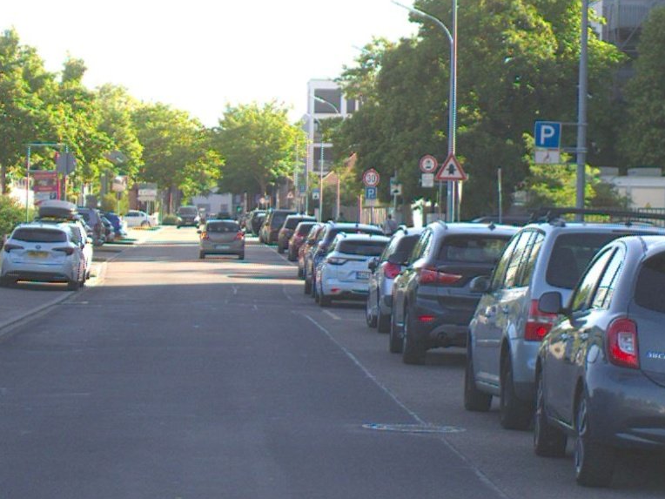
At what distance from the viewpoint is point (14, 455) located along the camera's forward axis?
19611mm

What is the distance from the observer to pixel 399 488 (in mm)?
17143

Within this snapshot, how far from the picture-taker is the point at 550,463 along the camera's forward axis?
19609mm

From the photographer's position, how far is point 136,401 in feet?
83.9

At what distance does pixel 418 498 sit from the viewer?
1651cm

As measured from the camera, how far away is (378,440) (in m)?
20.8

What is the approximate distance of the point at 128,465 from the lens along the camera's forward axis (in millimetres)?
18493

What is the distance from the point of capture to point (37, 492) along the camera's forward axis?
54.7 ft
